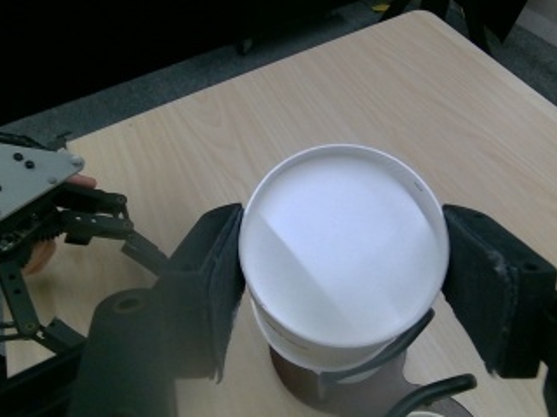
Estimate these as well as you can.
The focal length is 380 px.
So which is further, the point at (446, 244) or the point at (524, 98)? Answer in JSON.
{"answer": "point at (524, 98)"}
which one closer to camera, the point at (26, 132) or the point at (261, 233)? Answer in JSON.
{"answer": "point at (261, 233)"}
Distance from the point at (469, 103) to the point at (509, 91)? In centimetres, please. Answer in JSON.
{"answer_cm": 5.3}
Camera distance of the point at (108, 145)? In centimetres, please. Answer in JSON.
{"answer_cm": 45.4}
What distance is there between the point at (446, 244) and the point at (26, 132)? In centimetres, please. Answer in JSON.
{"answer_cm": 161.2}
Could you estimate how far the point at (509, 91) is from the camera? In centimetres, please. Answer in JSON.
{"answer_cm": 42.2}
